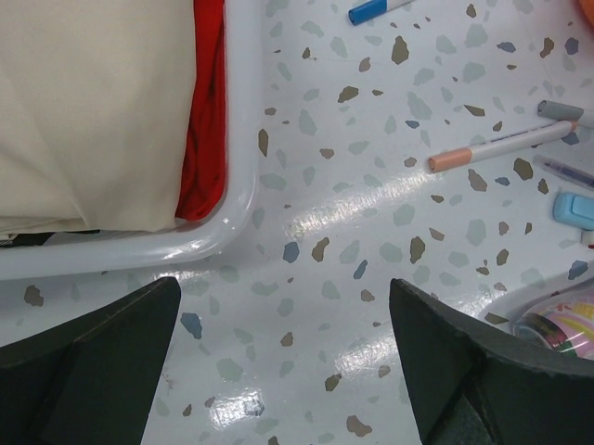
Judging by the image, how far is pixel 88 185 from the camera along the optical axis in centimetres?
14.8

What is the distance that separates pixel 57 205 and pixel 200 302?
0.137 m

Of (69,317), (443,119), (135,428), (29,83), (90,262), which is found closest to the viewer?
(135,428)

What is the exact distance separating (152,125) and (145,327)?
97mm

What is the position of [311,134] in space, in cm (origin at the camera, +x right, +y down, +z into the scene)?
(0.7, -7.1, 28.4)

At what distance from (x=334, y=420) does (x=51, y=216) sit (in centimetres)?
22.2

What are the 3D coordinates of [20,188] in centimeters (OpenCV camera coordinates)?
(-11.5, -1.5, 14.5)

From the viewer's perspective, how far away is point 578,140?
29.4cm

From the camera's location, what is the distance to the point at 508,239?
0.281m

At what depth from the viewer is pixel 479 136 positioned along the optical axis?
29.1cm

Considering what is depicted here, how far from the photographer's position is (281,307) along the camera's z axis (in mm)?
267

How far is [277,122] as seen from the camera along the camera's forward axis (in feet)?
0.932

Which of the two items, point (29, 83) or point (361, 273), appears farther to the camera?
point (361, 273)

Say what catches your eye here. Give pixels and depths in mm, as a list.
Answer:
- peach-tipped pen [501,147]: 280 mm
- tray [237,139]: 175 mm

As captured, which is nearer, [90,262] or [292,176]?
[90,262]

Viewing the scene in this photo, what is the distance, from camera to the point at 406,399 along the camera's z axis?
10.35 inches

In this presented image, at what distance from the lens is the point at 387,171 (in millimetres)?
283

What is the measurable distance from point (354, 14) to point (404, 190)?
0.149 meters
